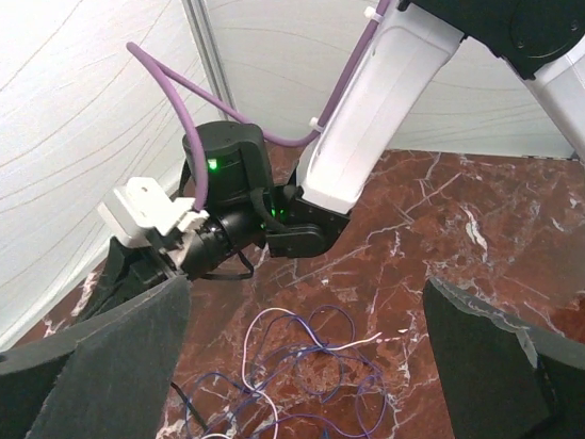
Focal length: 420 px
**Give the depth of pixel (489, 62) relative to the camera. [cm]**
about 68.1 cm

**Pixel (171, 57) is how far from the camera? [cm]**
about 82.6 cm

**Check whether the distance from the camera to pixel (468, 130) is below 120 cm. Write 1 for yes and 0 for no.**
1

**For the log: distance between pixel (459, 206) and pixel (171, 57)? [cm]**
about 60.6 cm

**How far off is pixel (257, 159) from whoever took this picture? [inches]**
about 14.9 in

